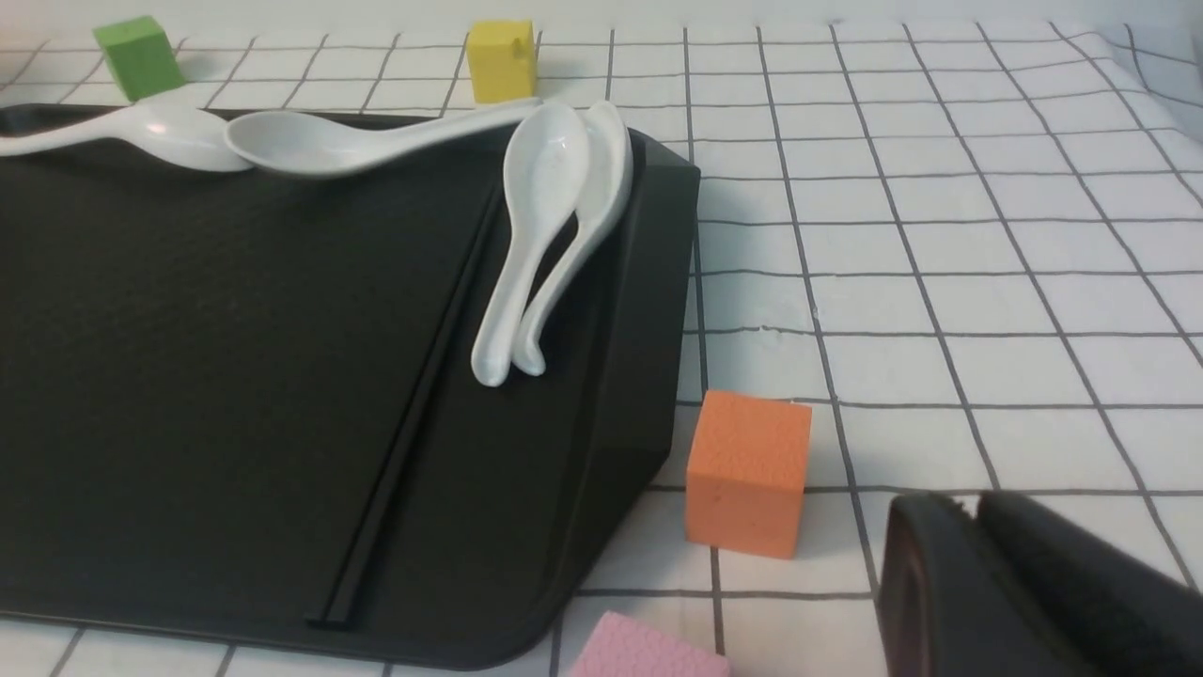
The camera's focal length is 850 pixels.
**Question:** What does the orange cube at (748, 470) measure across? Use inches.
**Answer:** approx. 1.2 inches

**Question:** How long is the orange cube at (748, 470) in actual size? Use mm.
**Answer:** approx. 43 millimeters

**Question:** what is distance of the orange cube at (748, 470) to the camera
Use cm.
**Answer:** approx. 21.9 centimeters

